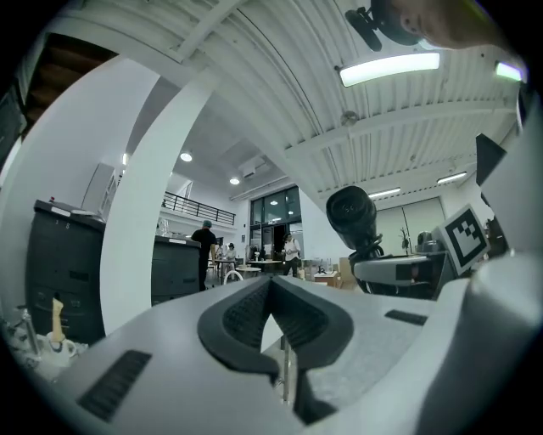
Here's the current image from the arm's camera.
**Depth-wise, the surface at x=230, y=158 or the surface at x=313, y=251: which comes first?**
the surface at x=313, y=251

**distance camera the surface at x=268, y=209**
around 6.89 meters

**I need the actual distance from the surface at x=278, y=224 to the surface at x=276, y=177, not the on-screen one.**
around 2.34 meters

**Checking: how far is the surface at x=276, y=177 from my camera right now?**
around 6.28 meters

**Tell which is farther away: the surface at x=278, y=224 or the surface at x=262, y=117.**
the surface at x=278, y=224

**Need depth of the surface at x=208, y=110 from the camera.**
around 3.36 meters

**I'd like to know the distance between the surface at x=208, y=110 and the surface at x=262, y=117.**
around 3.60 meters

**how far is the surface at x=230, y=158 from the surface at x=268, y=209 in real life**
around 3.22 meters

